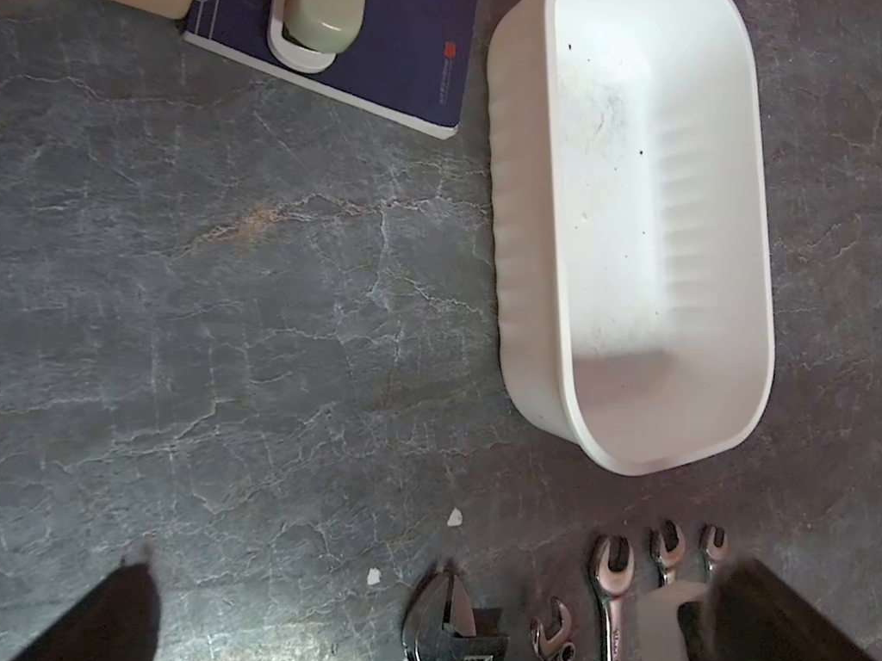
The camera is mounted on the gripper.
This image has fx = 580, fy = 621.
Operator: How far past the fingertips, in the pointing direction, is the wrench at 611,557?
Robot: 174 mm
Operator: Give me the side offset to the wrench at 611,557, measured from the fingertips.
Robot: right 106 mm
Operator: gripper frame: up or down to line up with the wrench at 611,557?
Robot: down
